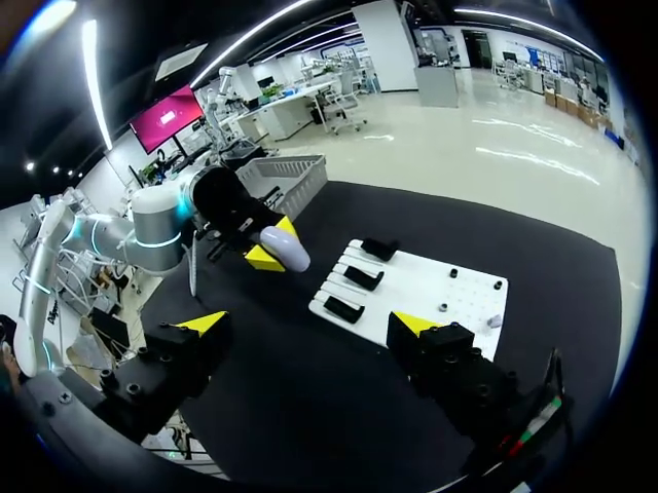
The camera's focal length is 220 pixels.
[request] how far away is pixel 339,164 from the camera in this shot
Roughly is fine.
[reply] 229 centimeters from the camera.
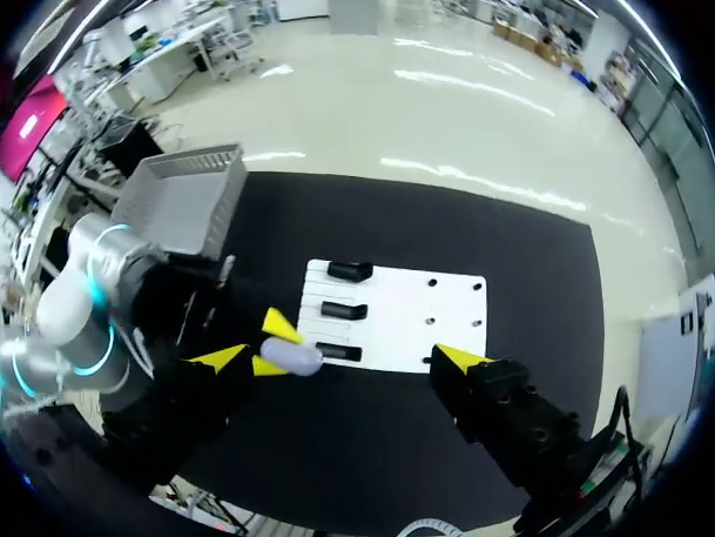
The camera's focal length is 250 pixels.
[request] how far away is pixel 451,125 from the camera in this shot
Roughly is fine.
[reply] 155 centimeters from the camera.
